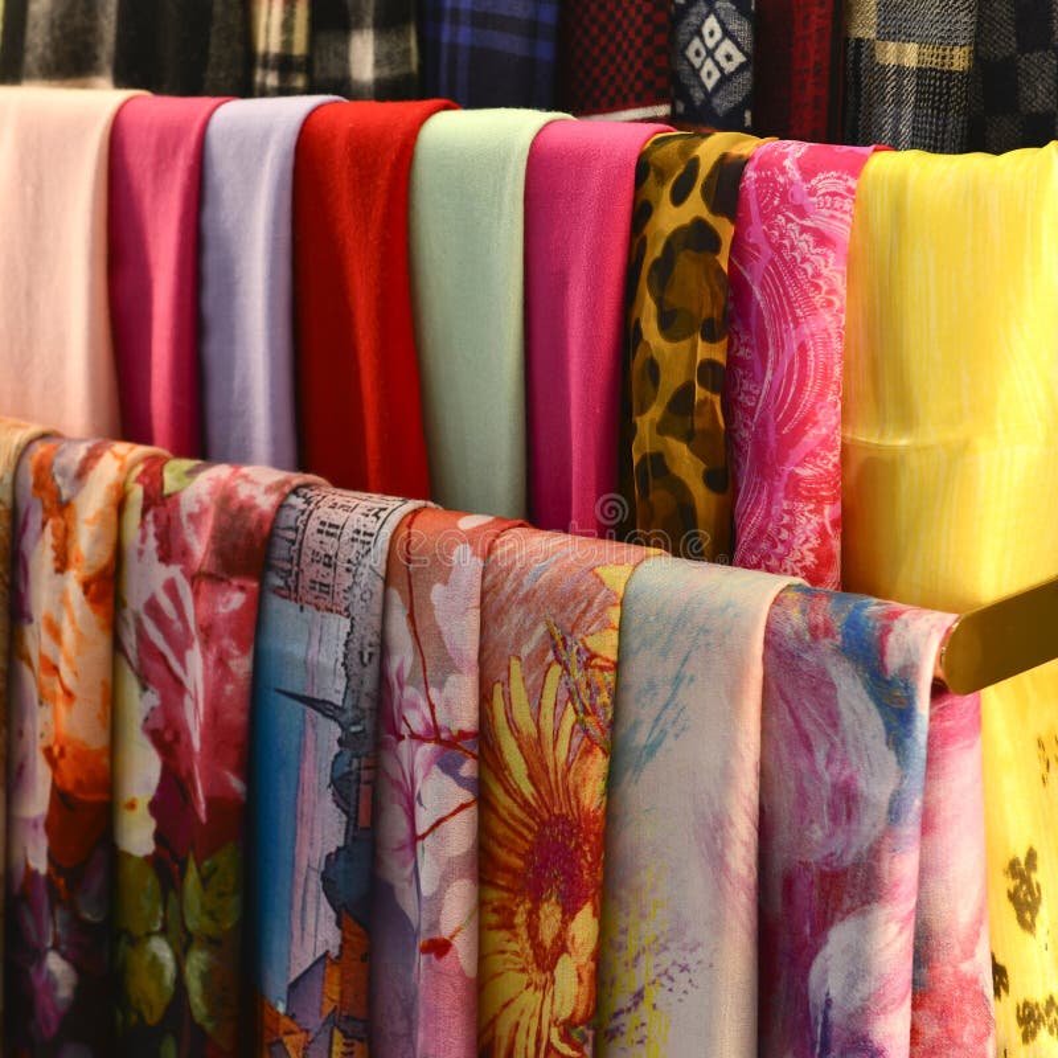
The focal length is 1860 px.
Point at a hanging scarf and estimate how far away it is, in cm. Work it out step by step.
Position in the image: (870, 839)
Endpoints: (851, 597), (886, 1053)
Span in pixels = √((886 - 851)² + (1053 - 597)²) = 457 px
True span ≈ 30.0 cm
Distance from the camera = focal length × true span / span in pixels = 1860 × 30.0 / 457 = 122.1 cm
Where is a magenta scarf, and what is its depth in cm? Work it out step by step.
Position in the image: (788, 356)
Endpoints: (788, 574), (792, 142)
Span in pixels = √((792 - 788)² + (574 - 142)²) = 432 px
True span ≈ 30.4 cm
Distance from the camera = focal length × true span / span in pixels = 1860 × 30.4 / 432 = 130.9 cm
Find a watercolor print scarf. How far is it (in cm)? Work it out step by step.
Position in the image: (65, 746)
Endpoints: (49, 1053), (70, 445)
Span in pixels = √((70 - 49)² + (1053 - 445)²) = 608 px
True span ≈ 49.7 cm
Distance from the camera = focal length × true span / span in pixels = 1860 × 49.7 / 608 = 152.0 cm
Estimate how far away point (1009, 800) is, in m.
1.306
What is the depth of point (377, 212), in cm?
144.4
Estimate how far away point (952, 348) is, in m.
1.275
